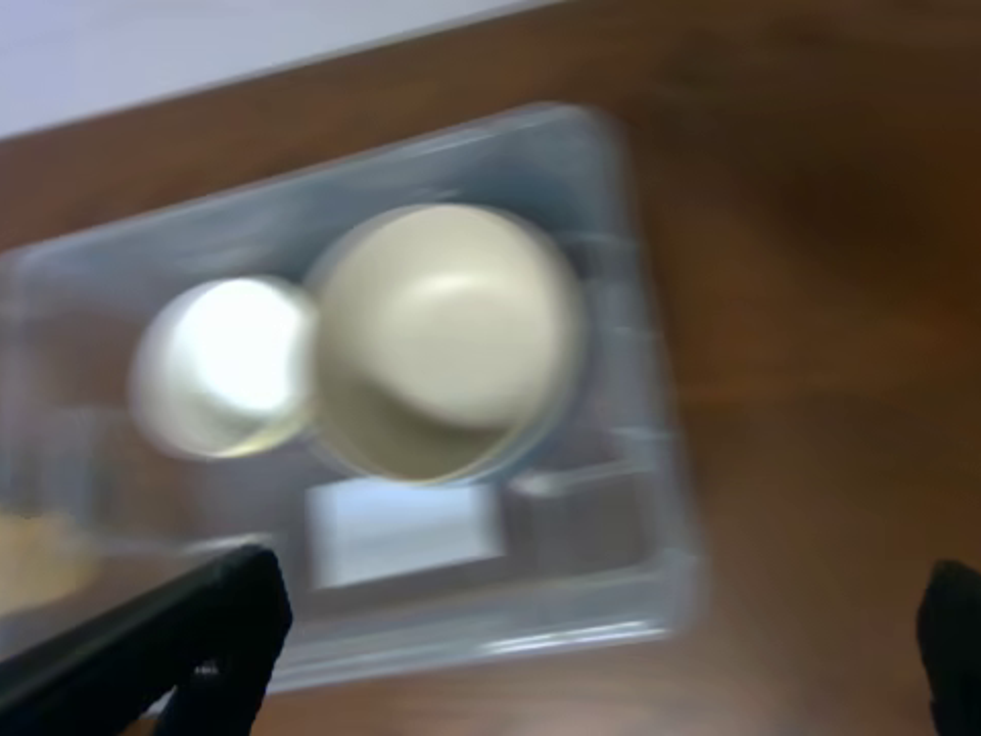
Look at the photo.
which way to nudge the arm for the container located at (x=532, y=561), left or right
Left
Estimate how much forward motion is left before the fingertips draw level with the container. No need to be exact. Write numbers in words.
Eleven inches
